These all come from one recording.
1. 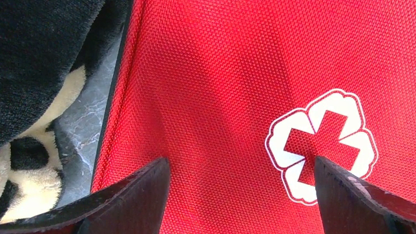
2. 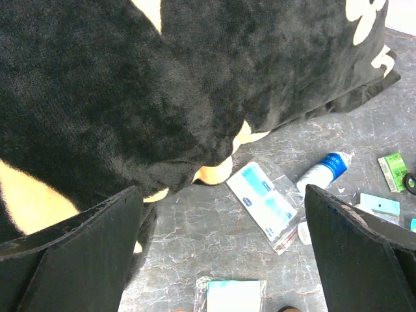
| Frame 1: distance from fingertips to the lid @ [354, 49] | 8 cm |
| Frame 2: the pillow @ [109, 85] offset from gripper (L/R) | 8 cm to the left |
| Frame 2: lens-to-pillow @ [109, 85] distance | 20 cm |
